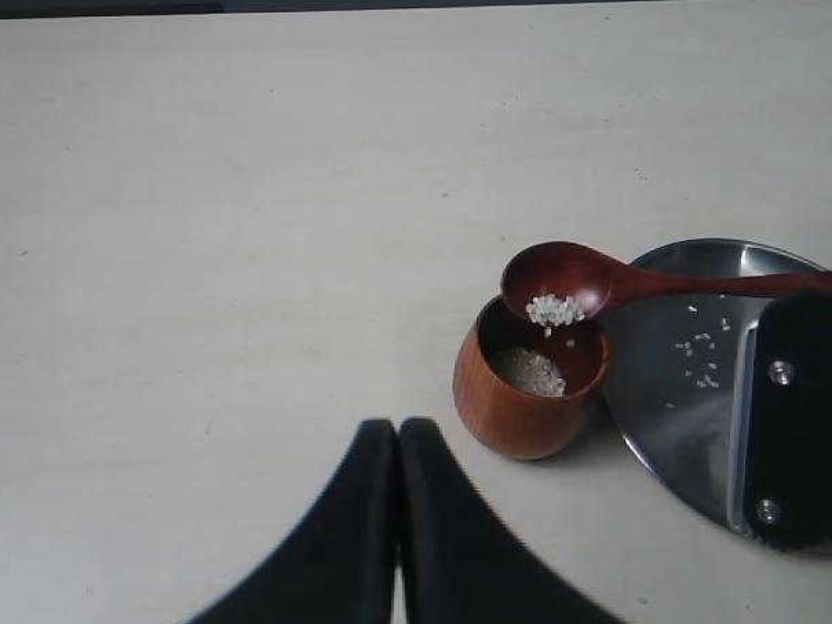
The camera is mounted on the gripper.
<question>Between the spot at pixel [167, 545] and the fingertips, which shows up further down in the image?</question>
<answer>In the image, the spot at pixel [167, 545] appears further down.</answer>
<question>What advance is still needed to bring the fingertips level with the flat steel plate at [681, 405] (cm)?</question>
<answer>Estimated 25.6 cm.</answer>
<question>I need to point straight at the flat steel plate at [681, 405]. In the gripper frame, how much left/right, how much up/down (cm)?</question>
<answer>The in-plane displacement from the gripper axis to the flat steel plate at [681, 405] amounts to 17.3 cm right and 13.6 cm down.</answer>
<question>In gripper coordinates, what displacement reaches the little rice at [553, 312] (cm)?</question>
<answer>The fingertips will meet the little rice at [553, 312] after a gripper-frame move of 8.0 cm right, 5.7 cm down and 21.3 cm forward.</answer>
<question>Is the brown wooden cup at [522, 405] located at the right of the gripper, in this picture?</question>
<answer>Yes.</answer>
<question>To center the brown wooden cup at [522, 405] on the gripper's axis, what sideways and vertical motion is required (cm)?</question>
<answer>The gripper should go 6.3 cm right and 9.4 cm down.</answer>
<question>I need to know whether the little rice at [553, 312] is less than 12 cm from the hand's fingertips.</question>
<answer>No.</answer>
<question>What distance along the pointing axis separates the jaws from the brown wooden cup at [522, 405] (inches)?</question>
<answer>About 7.3 in along the axis.</answer>
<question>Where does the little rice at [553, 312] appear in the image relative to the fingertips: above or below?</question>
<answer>In the image, the little rice at [553, 312] is above the fingertips.</answer>
